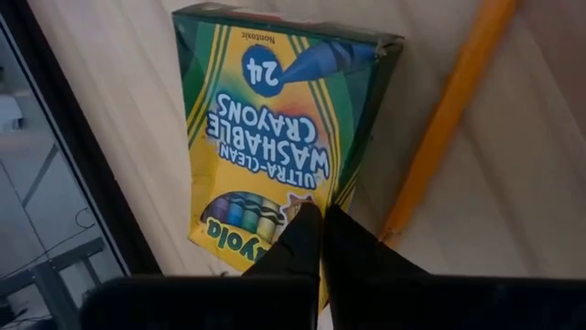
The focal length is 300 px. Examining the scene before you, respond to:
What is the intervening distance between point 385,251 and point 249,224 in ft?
0.212

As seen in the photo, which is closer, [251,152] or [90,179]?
[251,152]

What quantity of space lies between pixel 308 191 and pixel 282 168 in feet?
0.040

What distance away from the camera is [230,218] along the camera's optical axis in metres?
0.124

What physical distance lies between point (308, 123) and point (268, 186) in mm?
30

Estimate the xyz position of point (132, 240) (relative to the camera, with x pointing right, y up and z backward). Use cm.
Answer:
(-12.0, -5.3, -21.6)

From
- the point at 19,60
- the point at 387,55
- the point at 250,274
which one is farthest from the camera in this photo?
the point at 19,60

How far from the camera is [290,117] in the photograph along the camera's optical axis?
0.097m

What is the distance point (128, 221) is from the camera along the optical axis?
0.217m

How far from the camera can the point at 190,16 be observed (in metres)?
0.104

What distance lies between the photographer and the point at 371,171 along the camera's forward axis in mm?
110

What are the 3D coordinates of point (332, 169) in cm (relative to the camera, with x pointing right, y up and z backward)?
(1.2, 0.0, -9.5)

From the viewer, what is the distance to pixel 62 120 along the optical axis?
0.696 ft

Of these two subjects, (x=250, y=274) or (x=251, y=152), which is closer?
(x=250, y=274)

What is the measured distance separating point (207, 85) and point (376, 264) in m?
0.086

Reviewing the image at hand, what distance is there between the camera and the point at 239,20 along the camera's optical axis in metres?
0.096

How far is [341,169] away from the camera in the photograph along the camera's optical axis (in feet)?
0.306
